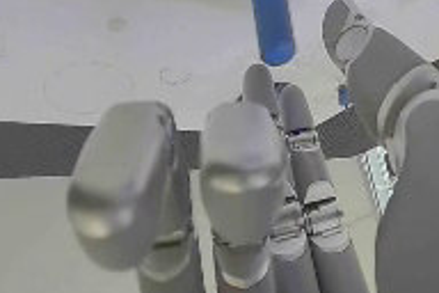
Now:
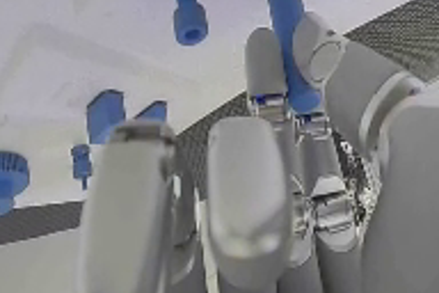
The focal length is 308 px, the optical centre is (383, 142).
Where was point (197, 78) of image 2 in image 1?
[420, 47]
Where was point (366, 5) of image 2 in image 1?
out of view
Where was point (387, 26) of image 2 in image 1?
out of view
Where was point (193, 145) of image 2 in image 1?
hidden
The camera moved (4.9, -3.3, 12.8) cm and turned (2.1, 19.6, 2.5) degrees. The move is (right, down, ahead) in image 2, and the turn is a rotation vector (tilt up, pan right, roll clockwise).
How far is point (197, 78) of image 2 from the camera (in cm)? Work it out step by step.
Same point in image 1: (420, 47)
Lens distortion: too large to triangulate
Depth: about 17.7 cm
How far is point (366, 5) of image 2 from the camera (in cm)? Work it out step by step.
Same point in image 1: out of view, so can't triangulate
Depth: about 20.9 cm
